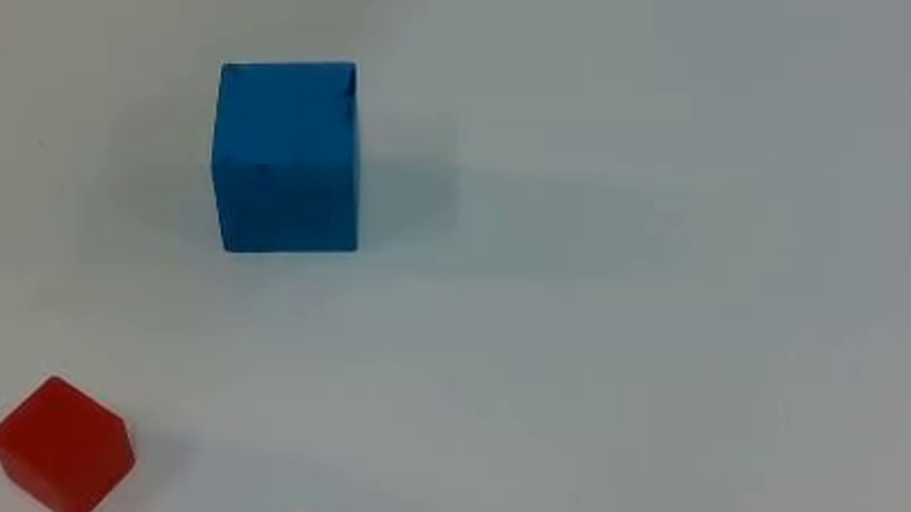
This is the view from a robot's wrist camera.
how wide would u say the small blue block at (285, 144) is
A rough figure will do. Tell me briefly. Maybe 2 inches.
